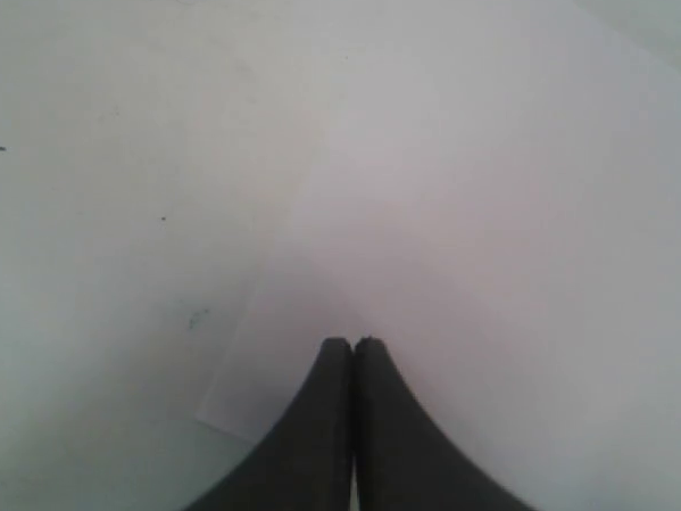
(1) What's the depth to the spot at pixel column 416, row 468? Roughly is fine. Use a full sentence.
Solution: From the lens, the spot at pixel column 416, row 468 is about 73 mm away.
(2) Next: the spot at pixel column 318, row 372 or the spot at pixel column 473, row 426, which is closer to the camera? Use a full sentence.
Solution: Comparing how far the spot at pixel column 318, row 372 and the spot at pixel column 473, row 426 are from the camera, the nearer is the spot at pixel column 318, row 372.
(3) How far are the spot at pixel column 473, row 426 and the spot at pixel column 318, row 372 from each other? Roughly is fine. Use a full sentence.
Solution: The straight-line distance between the spot at pixel column 473, row 426 and the spot at pixel column 318, row 372 is 61 mm.
(4) How much further from the camera does the spot at pixel column 490, row 107 appear to be than the spot at pixel column 385, row 360? Roughly is fine. Use a full sentence.
Solution: In this image, the spot at pixel column 490, row 107 is behind the spot at pixel column 385, row 360 by roughly 84 mm.
(5) How far is it from the spot at pixel column 416, row 468 over to the spot at pixel column 595, row 310? Roughly is fine. Use a full sentence.
Solution: The distance of the spot at pixel column 416, row 468 from the spot at pixel column 595, row 310 is about 121 mm.
(6) Is the spot at pixel column 595, row 310 in excess of 70 mm from the lens?
Solution: Yes.
